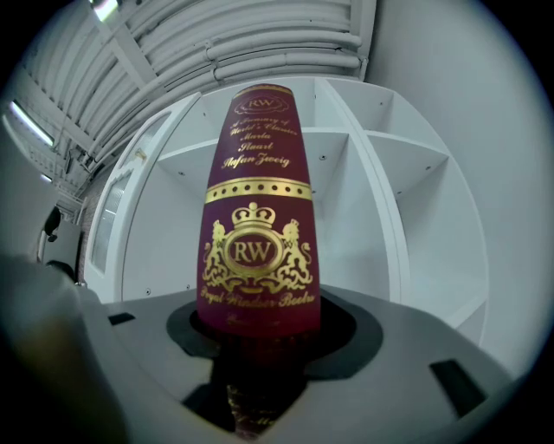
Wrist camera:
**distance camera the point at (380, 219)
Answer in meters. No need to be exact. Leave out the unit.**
0.13

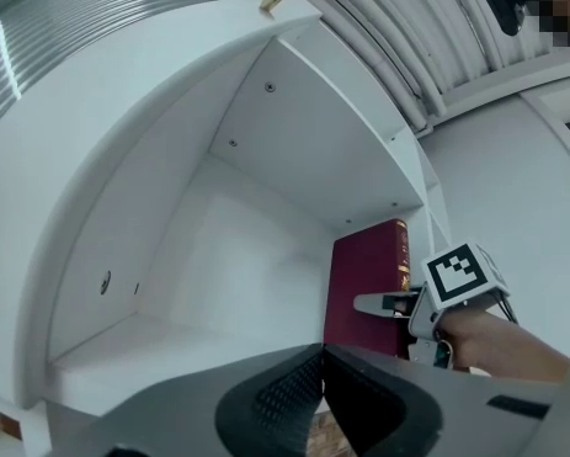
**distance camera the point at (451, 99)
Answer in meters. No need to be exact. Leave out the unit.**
0.86

